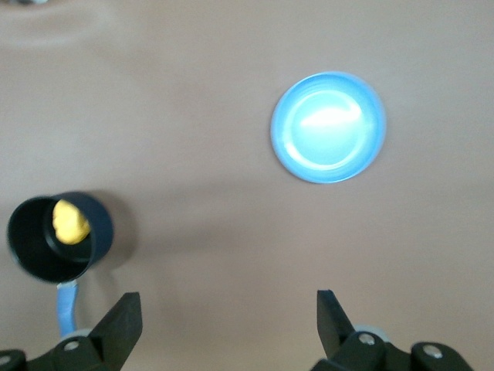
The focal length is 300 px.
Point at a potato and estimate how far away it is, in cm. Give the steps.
Position in the image: (70, 221)
Opposite edges: (54, 206), (80, 240)
Apparent size = √((80 - 54)² + (240 - 206)²) = 43 px
Actual size ≈ 8.4 cm
Distance = focal length · actual size / apparent size = 300 · 8.4 / 43 = 58.6 cm
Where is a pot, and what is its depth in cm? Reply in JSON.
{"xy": [31, 256], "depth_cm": 59.3}
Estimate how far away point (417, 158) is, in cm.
55.2
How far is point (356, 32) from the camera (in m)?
0.531
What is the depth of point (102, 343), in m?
0.113
